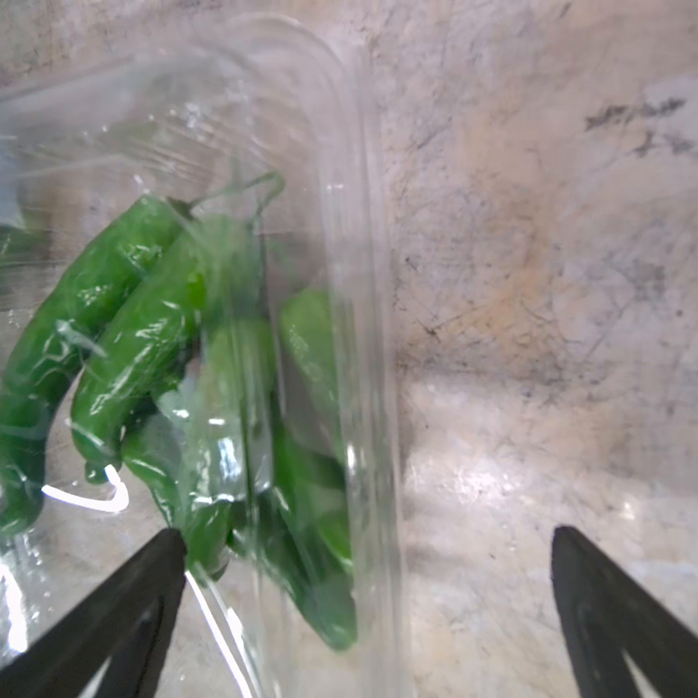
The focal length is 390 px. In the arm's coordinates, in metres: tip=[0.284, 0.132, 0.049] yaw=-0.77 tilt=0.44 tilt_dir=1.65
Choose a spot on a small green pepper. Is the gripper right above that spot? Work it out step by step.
Small green pepper: at (119, 257)
Where the gripper would land: (411, 469)
Gap right in the picture ~ -0.082 m
Gap up in the picture ~ 0.067 m
Picture right, in the arm's axes = (cos(yaw), sin(yaw)) = (cos(-0.77), sin(-0.77)) = (0.718, -0.696)
Picture up, in the arm's axes = (-sin(yaw), cos(yaw)) = (0.696, 0.718)
Move = gap right * picture right + gap up * picture up = -0.082 * (0.718, -0.696) + 0.067 * (0.696, 0.718) = (-0.012, 0.105) m
New position = tip + move = (0.284, 0.132) + (-0.012, 0.105) = (0.272, 0.237) m
Length of the move = sqrt((-0.012)**2 + 0.105**2) = 0.106 m
Lined up (within 0.02 m)? 0.106 >= 0.02, so no
